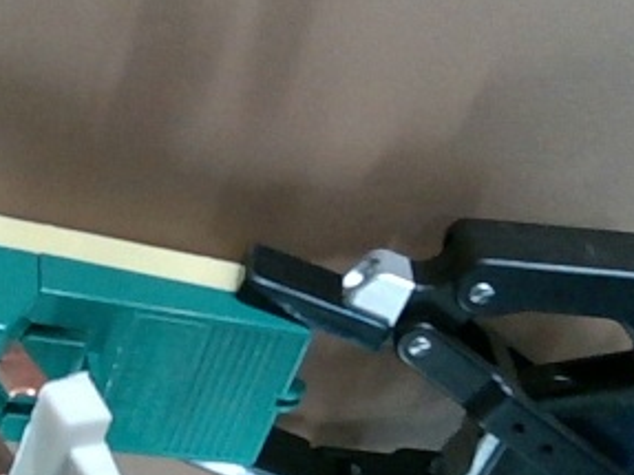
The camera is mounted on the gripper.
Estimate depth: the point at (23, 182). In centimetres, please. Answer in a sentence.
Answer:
I'd estimate 19.5 cm.
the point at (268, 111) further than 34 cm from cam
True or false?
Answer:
False.
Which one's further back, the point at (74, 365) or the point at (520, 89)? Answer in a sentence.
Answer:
The point at (520, 89) is the more distant one.
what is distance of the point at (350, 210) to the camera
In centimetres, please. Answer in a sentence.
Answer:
It's roughly 22.7 cm from the lens.
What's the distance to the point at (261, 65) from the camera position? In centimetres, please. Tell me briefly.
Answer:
Close to 20.1 cm.
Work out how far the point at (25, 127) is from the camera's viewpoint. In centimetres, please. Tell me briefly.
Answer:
Around 18.9 cm.
